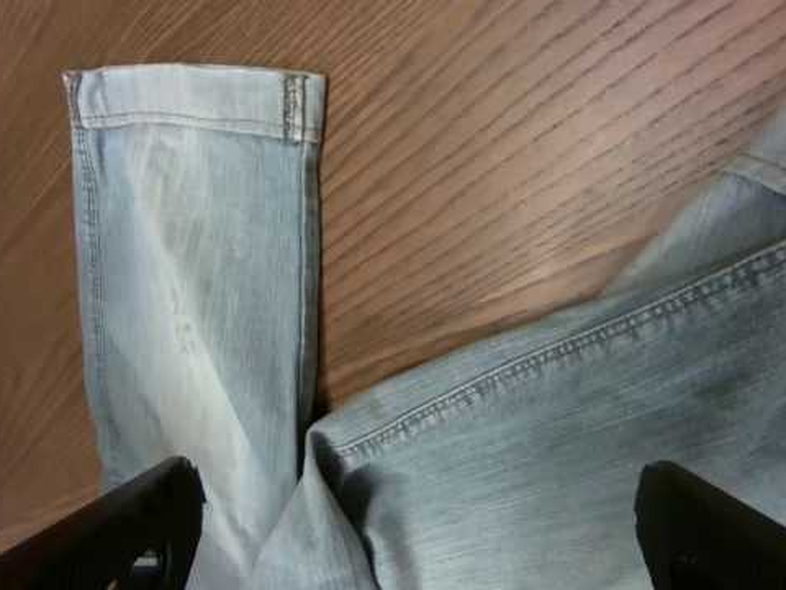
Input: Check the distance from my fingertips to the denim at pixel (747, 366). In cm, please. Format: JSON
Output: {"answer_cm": 17.2}
